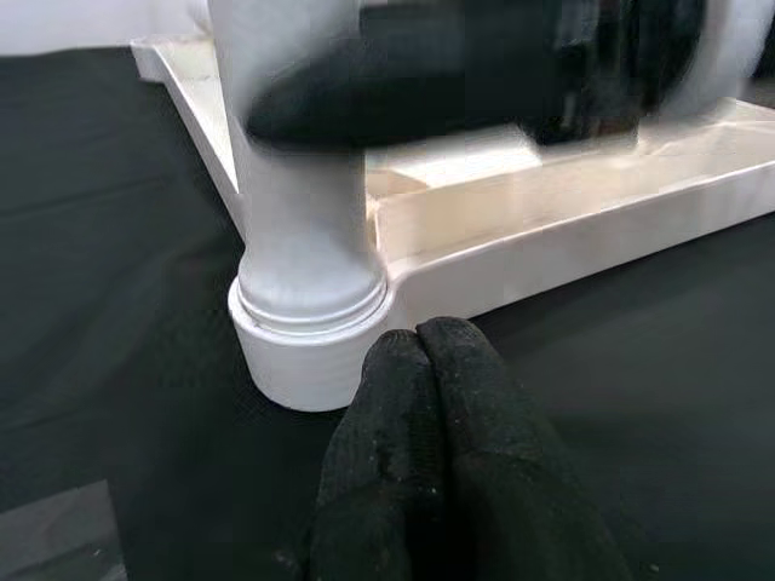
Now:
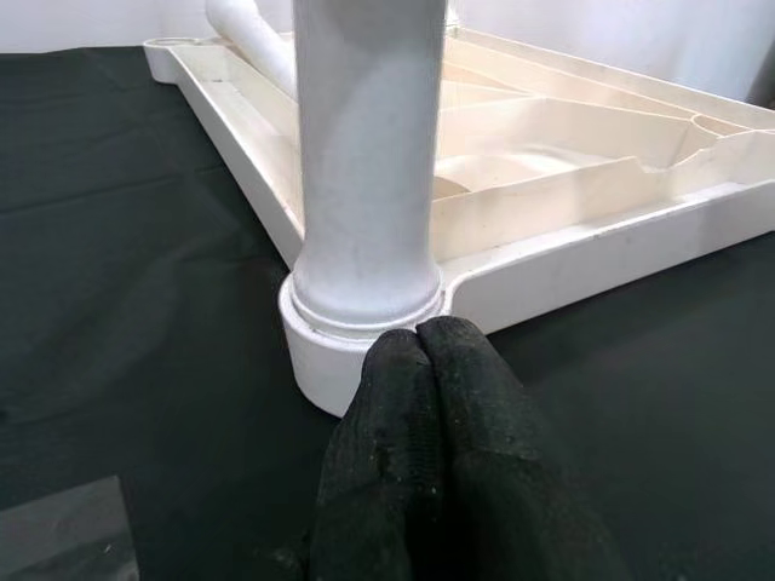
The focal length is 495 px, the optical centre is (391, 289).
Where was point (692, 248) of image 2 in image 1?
[656, 239]
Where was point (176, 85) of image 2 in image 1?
[163, 84]
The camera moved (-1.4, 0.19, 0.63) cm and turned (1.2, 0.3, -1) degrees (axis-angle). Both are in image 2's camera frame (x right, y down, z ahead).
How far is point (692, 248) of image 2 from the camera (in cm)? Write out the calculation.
Same point in image 1: (656, 239)
Lens distortion: small
With the camera's turn undone = (656, 239) rotated by (-1.2, -0.3, 1) degrees = (653, 254)
Parallax in x = 653 - 692 = -39 px
Pixels from centre = 653 - 391 = 262 px
Depth = (focal length * move right - pixels from centre * move ahead) / parallax = (495 * (-1.4) - 262 * 0.63) / (-39) = (-693 - 165.06) / (-39) = -858.06 / (-39) = 22.0 cm
